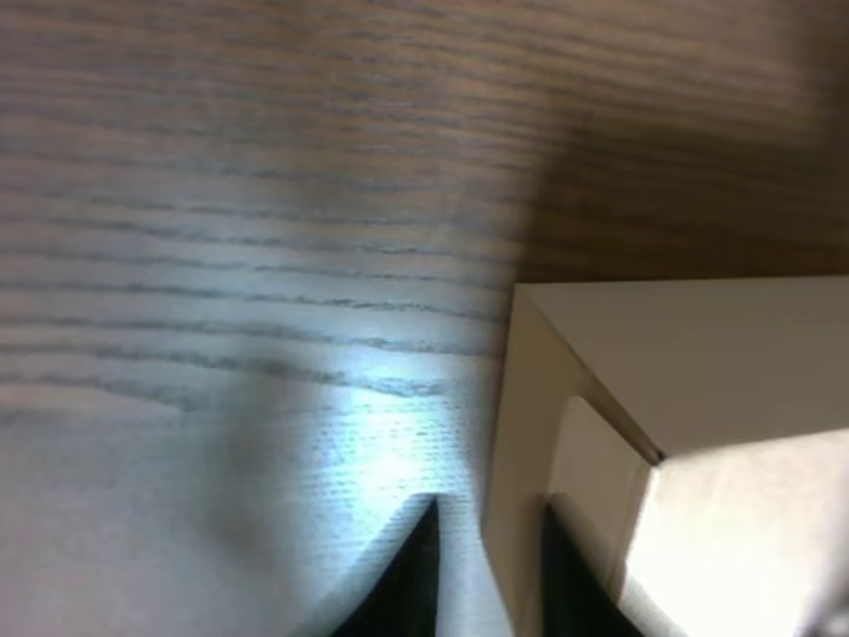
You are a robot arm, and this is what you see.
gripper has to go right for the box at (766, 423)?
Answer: Yep
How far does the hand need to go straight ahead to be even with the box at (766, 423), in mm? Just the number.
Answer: 44
